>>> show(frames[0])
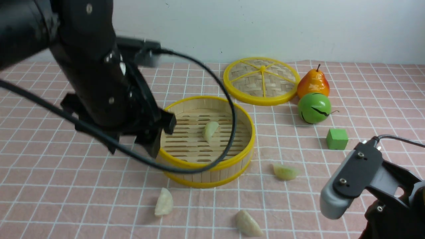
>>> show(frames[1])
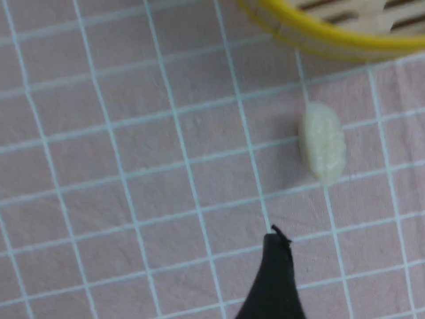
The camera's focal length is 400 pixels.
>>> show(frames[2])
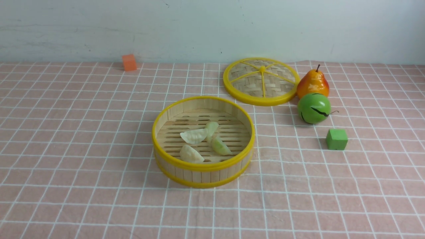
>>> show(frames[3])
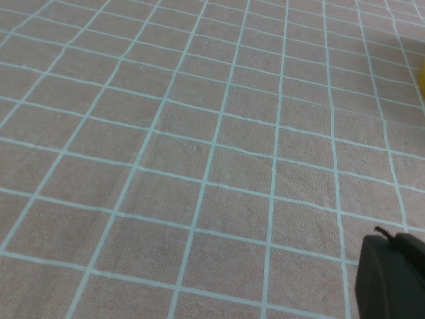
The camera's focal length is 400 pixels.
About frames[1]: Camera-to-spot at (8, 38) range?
The z-distance from the camera to the spot at (8, 38) is 0.295 metres.

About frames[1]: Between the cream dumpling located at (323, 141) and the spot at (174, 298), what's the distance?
From the cream dumpling located at (323, 141) to the spot at (174, 298) it is 0.163 metres.

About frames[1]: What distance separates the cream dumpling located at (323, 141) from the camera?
The cream dumpling located at (323, 141) sits 0.286 metres from the camera.

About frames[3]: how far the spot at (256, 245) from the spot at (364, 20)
In the real scene, the spot at (256, 245) and the spot at (364, 20) are separated by 0.435 metres, point to point.

